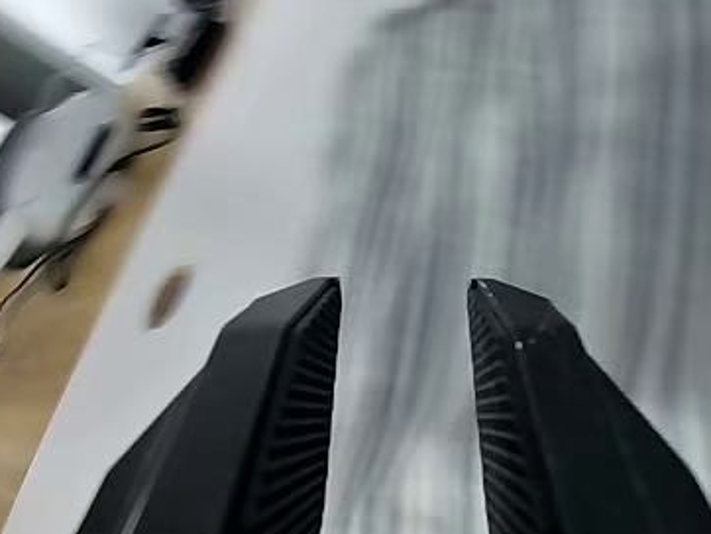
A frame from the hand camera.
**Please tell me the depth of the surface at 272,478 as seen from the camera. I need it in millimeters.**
62 millimeters

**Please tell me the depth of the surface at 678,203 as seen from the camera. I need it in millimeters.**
176 millimeters

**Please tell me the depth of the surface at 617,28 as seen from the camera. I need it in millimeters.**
237 millimeters

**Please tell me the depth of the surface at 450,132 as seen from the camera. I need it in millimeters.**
281 millimeters

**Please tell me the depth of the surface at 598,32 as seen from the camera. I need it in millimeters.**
244 millimeters

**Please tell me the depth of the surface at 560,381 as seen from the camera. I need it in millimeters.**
65 millimeters

